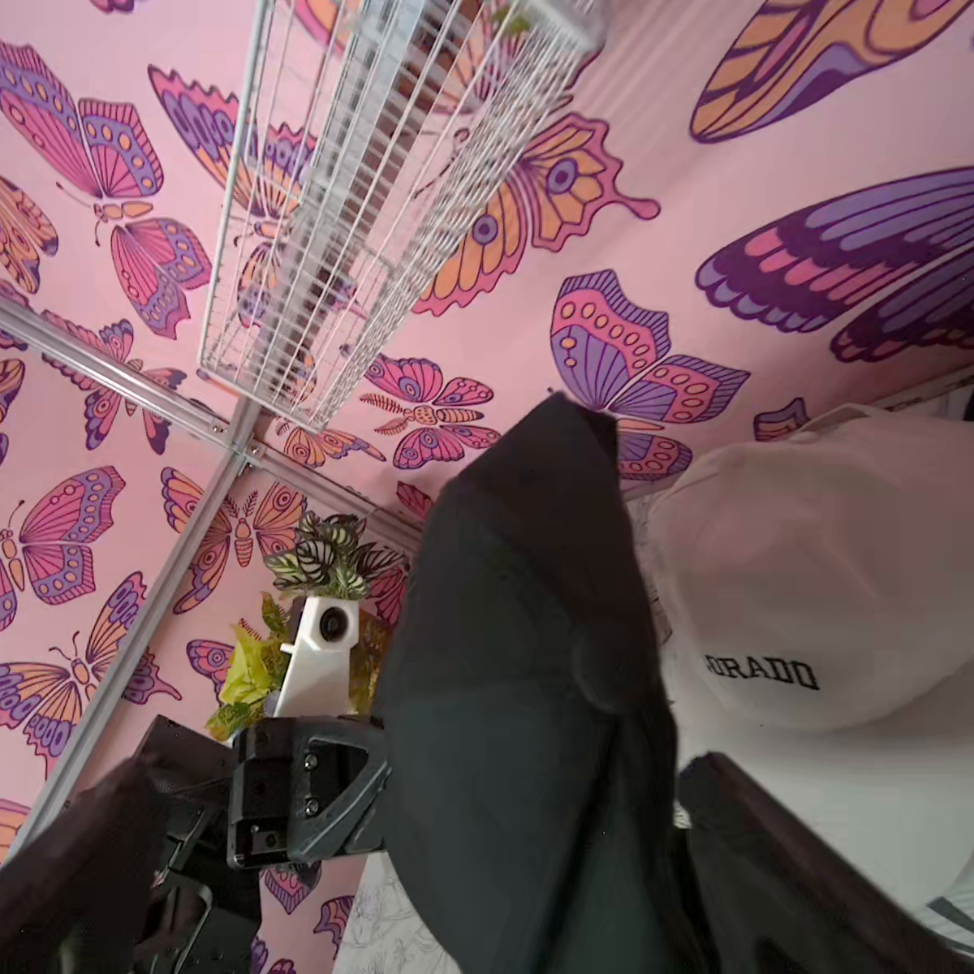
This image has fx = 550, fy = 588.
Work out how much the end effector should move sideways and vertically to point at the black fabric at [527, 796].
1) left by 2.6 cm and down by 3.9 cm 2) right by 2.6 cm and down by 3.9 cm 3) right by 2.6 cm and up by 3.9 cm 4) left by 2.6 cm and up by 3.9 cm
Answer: 2) right by 2.6 cm and down by 3.9 cm
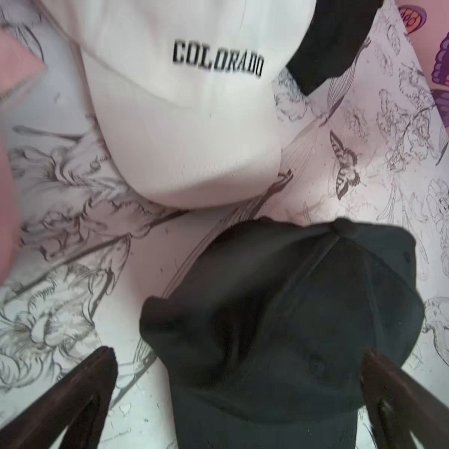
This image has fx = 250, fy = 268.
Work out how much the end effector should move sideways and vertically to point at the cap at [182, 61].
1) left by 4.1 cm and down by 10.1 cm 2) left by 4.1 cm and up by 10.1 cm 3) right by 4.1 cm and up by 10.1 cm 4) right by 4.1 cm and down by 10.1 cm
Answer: 2) left by 4.1 cm and up by 10.1 cm
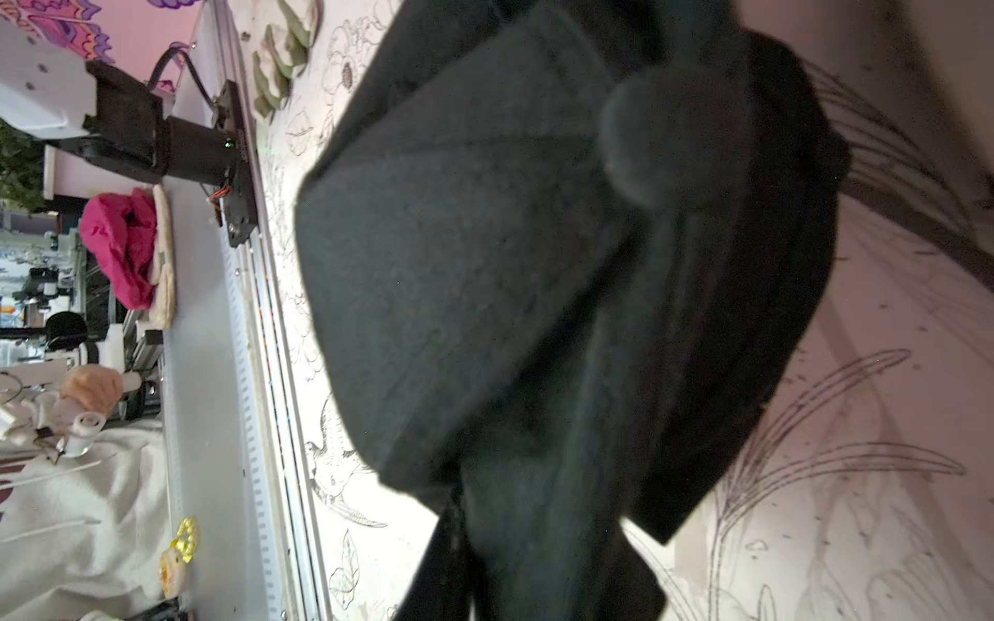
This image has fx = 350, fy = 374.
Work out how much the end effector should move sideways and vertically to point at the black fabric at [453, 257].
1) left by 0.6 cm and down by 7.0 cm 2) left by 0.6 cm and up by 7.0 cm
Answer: 2) left by 0.6 cm and up by 7.0 cm
